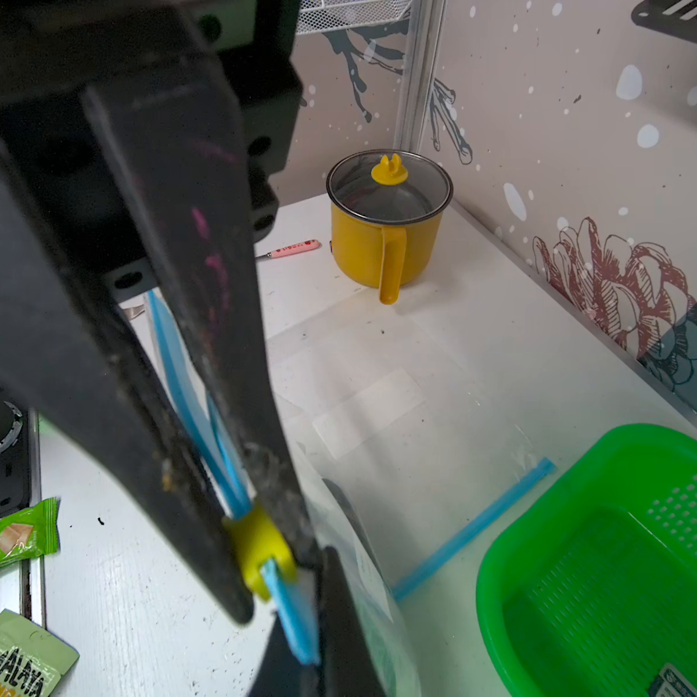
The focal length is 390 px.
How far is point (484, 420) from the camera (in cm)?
46.9
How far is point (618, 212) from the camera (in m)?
0.51
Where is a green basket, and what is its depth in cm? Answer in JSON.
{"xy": [657, 564], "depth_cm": 37.3}
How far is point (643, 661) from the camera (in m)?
0.33
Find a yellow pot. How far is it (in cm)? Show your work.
Position in the image: (390, 190)
Edges: (332, 204), (434, 241)
Span in the image = sqrt((434 - 332)^2 + (241 - 204)^2) = 109 px
True span: about 14.7 cm
Depth = focal length * true span / span in the image = 390 * 14.7 / 109 = 52.6 cm
